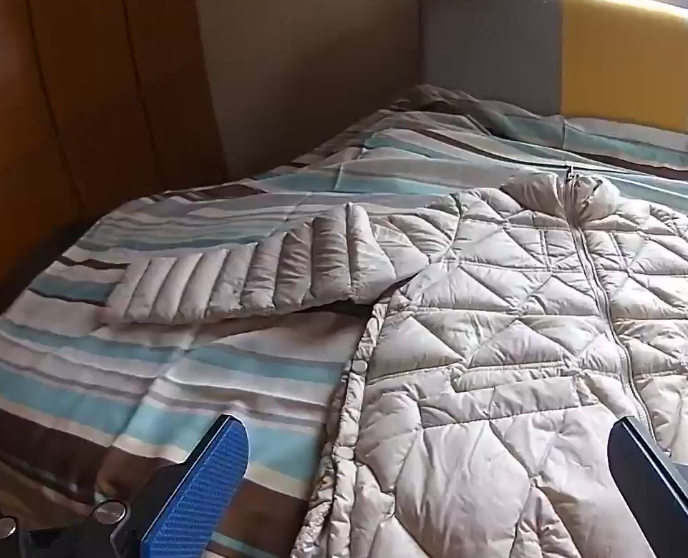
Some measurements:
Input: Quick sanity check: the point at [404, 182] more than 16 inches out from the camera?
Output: yes
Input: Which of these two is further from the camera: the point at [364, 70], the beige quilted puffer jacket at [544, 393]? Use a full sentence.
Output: In terms of distance to the camera, between the point at [364, 70] and the beige quilted puffer jacket at [544, 393] the larger belongs to the point at [364, 70].
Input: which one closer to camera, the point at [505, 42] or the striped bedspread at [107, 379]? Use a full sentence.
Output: Checking the point at [505, 42] against the striped bedspread at [107, 379], the one with less depth is the striped bedspread at [107, 379].
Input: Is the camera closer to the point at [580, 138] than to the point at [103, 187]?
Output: yes
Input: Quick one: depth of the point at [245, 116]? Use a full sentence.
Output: Relative to the camera, the point at [245, 116] sits at a depth of 68.9 inches.
